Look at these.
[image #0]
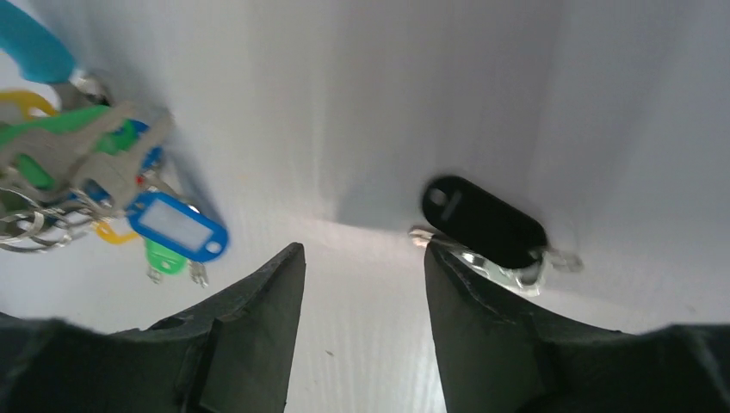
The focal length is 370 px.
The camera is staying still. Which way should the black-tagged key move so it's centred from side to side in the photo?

left

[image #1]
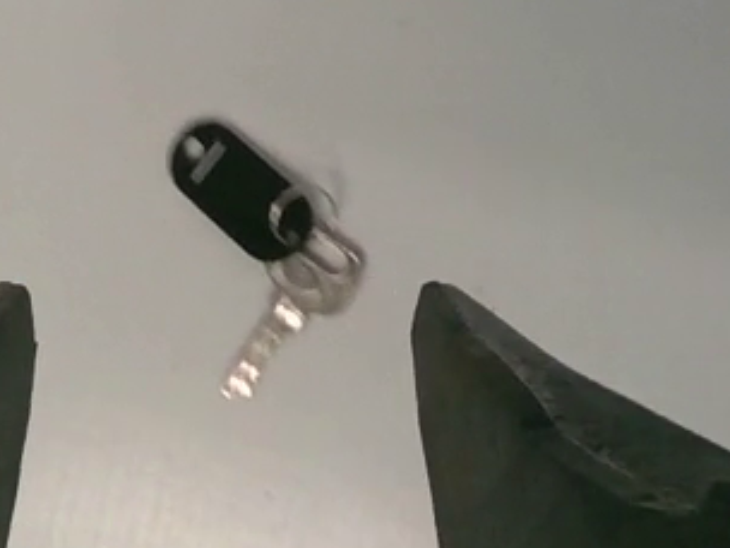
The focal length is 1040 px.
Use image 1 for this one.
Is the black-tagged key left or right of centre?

left

